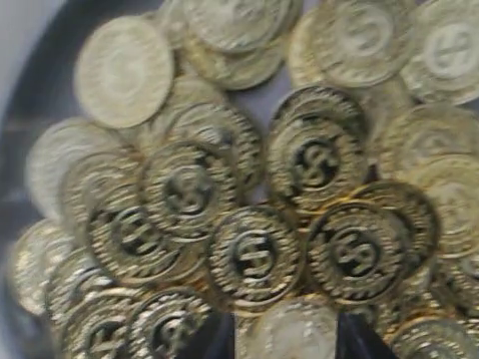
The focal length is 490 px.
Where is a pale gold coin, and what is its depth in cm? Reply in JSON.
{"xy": [124, 65], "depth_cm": 16.2}
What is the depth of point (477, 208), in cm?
15.9
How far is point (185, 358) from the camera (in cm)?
9.2
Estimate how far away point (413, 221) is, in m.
0.160
